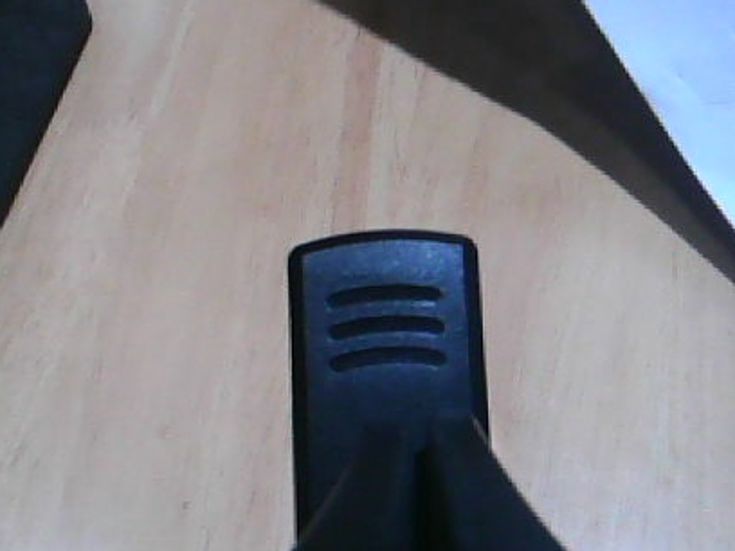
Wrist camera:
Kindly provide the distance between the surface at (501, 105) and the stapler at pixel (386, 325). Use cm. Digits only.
14.5
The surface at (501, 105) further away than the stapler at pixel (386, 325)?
Yes.
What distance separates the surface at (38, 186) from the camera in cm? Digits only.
26.8
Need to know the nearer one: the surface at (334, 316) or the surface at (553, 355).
surface at (334, 316)
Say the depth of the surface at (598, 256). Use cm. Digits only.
24.1
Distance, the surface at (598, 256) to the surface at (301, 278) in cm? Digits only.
11.9
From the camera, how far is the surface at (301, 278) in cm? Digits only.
14.8
